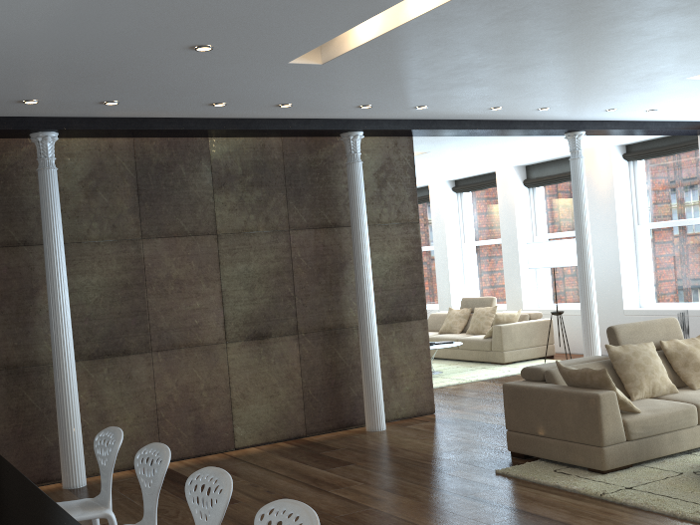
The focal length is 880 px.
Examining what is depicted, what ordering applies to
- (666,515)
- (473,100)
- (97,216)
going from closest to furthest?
(666,515) < (97,216) < (473,100)

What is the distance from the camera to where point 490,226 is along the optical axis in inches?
613

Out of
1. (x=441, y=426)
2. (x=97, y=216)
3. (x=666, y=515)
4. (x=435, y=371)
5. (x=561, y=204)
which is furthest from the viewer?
(x=561, y=204)

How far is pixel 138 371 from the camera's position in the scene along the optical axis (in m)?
7.64

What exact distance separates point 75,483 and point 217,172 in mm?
3021

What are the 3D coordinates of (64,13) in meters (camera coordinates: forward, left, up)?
(4.38, 1.43, 1.25)

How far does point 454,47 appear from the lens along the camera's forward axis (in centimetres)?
593

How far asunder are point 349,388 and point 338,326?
24.6 inches

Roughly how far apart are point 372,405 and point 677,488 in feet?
10.9

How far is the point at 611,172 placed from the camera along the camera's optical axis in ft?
41.8

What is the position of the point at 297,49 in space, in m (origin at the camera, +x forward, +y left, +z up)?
(5.57, 0.33, 1.34)

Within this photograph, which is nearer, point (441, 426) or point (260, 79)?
point (260, 79)

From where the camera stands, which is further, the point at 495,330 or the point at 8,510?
the point at 495,330

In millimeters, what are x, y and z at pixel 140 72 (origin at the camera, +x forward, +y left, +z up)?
(5755, 1374, 1250)

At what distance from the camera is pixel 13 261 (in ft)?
23.4

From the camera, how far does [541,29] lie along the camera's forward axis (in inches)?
224

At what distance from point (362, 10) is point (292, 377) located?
4373mm

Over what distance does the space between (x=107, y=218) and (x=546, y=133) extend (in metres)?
5.05

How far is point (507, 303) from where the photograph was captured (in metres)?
14.8

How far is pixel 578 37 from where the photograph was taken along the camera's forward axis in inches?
236

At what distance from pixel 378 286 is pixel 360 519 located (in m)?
3.66

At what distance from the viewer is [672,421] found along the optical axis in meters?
6.58

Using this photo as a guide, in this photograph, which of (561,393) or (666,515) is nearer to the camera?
(666,515)
